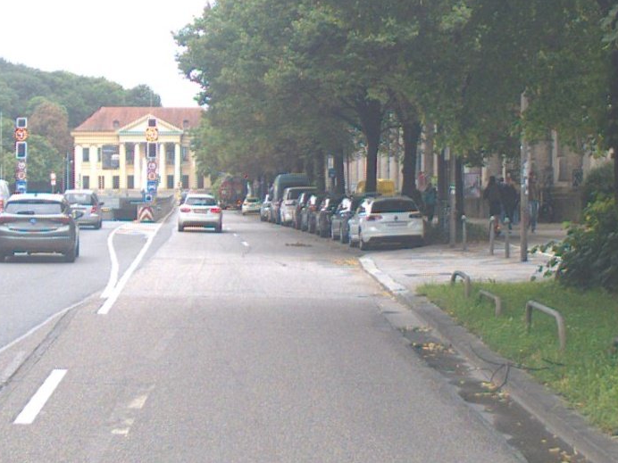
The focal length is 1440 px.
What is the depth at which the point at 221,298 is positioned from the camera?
71.6ft

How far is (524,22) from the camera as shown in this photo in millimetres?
20278

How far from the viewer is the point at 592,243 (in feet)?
64.4

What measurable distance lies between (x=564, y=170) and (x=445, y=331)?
47.0 metres

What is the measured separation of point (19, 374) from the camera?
12.2 meters

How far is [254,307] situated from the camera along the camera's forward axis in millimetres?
19893

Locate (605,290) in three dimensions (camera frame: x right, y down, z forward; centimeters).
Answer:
(383, 73, 1889)

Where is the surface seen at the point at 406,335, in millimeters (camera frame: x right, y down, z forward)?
(1089, 1113, 16304)

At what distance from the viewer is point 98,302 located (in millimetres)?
20397

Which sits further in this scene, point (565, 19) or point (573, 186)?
point (573, 186)

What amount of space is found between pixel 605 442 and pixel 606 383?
1.30 metres

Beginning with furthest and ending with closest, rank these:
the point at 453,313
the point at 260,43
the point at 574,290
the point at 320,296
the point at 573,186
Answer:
the point at 573,186, the point at 260,43, the point at 320,296, the point at 574,290, the point at 453,313

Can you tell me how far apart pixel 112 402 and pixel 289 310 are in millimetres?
8901

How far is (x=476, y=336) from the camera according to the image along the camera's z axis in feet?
50.0

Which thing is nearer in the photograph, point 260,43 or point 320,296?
point 320,296

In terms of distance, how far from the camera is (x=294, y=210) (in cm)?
7188

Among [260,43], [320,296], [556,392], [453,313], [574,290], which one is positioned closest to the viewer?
[556,392]

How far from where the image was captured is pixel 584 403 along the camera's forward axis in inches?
399

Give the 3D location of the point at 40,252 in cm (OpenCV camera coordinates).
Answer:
(-577, 43, 3080)

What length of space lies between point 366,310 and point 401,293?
2809mm

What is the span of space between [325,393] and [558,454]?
3065 mm

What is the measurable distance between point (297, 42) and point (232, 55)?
3.52 meters
